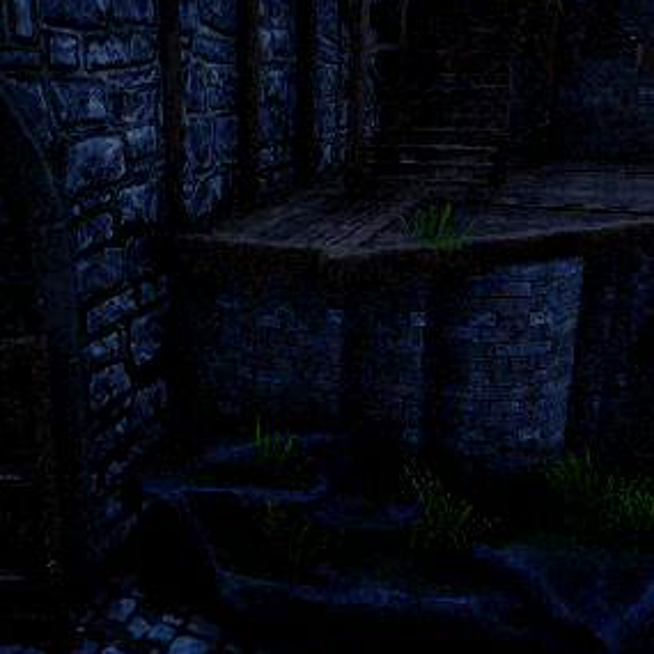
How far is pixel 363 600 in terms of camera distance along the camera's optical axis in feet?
25.9

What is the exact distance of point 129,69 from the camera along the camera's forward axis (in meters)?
7.97

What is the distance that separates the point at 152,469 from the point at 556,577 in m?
4.38

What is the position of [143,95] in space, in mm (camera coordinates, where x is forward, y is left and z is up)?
(8316, 2193, 2776)

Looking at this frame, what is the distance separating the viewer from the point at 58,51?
675cm

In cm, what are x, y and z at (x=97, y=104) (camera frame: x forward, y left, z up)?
(749, 249, 243)

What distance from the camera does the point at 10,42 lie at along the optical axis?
6.10m

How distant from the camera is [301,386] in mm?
9500

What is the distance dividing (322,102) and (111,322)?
7.71 metres

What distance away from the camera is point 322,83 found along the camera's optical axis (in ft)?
46.3

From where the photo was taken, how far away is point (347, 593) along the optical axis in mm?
7959

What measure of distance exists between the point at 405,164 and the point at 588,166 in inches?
247

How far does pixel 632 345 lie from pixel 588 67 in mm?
5964

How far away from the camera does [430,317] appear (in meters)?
9.35

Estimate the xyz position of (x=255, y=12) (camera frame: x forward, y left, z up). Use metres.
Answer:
(10.44, 1.07, 4.62)

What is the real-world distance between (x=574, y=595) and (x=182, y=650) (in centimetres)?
391

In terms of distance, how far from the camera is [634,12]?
2130 centimetres

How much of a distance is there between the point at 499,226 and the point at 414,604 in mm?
4705
